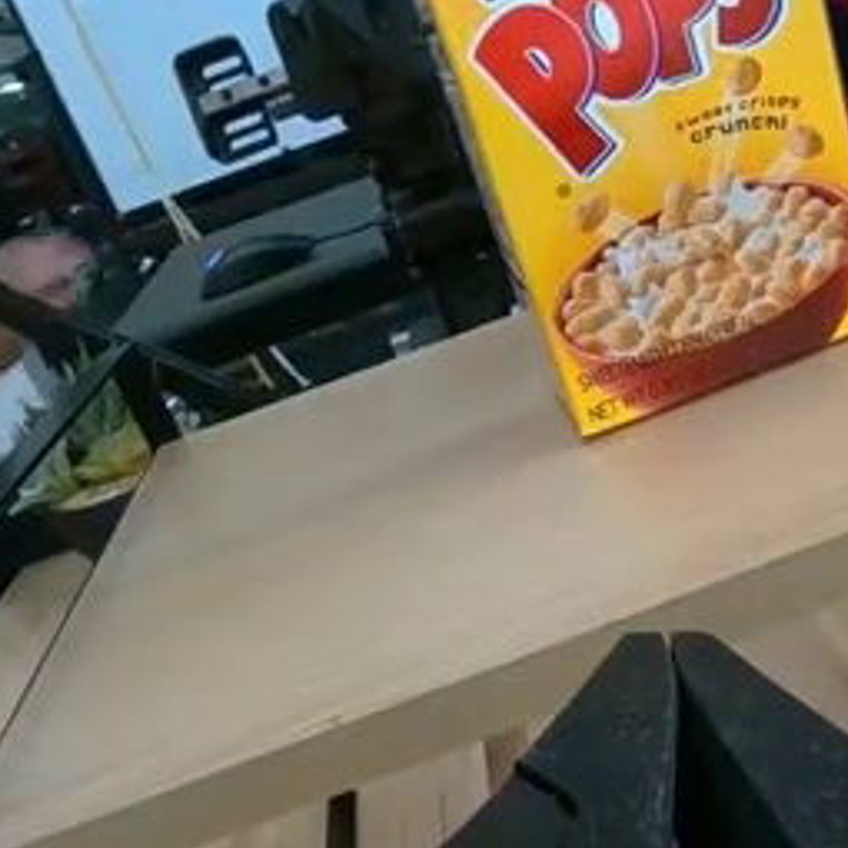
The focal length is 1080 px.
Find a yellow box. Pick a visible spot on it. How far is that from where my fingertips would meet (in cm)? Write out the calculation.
Where the fingertips would meet: at (672, 673), depth ≈ 10.9 cm
Yellow box: at (653, 121), depth ≈ 20.6 cm
Forward = object depth - fingertip depth = 20.6 - 10.9 = 9.7 cm
Right of the fingertips ≈ 0.6 cm
Down from the fingertips ≈ -8.9 cm
Total distance = √(forward² + right² + down²) = √(9.7² + 0.6² + (-8.9)²) = 13.2 cm
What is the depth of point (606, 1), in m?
0.198
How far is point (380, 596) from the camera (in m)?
0.196
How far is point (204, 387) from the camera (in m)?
0.742
